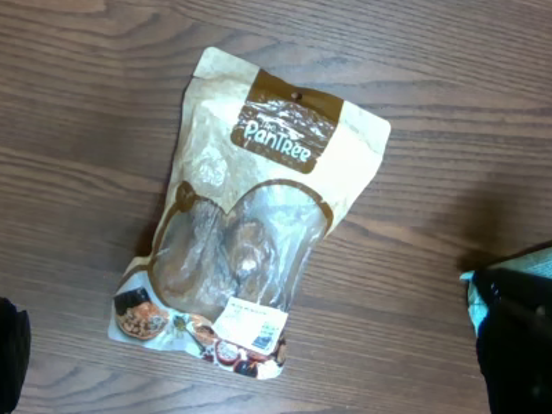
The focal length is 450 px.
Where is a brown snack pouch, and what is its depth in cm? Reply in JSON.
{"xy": [280, 145], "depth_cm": 33.3}
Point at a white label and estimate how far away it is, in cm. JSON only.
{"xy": [250, 324], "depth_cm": 32.8}
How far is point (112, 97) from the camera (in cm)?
33.9
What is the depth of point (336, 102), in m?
0.345
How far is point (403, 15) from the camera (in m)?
0.349
